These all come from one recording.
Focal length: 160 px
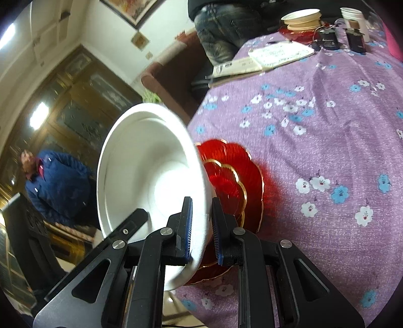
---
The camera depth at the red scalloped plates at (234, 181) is 18 cm.
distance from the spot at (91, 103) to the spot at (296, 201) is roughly 314 cm
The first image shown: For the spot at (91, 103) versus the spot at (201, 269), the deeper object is the spot at (91, 103).
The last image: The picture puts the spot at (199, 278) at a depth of 12 cm.
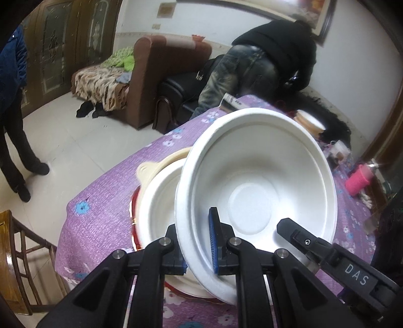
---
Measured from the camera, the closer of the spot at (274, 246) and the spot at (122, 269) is the spot at (122, 269).
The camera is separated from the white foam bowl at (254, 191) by 14 cm.
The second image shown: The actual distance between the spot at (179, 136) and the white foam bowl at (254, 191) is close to 20 cm.
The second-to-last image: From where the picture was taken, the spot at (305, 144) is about 17 cm away.
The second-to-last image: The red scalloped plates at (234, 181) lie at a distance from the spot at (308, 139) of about 12 cm.
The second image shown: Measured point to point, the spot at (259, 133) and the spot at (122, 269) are 14 cm apart.
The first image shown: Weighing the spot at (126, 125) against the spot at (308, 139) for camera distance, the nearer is the spot at (126, 125).
